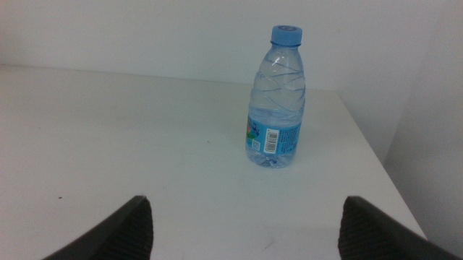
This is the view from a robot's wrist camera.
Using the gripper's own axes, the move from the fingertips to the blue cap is 2.0 in right, 1.8 in up and 10.3 in forward.
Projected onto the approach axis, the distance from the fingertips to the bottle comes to 10.2 in.
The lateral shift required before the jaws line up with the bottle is 1.7 in right.
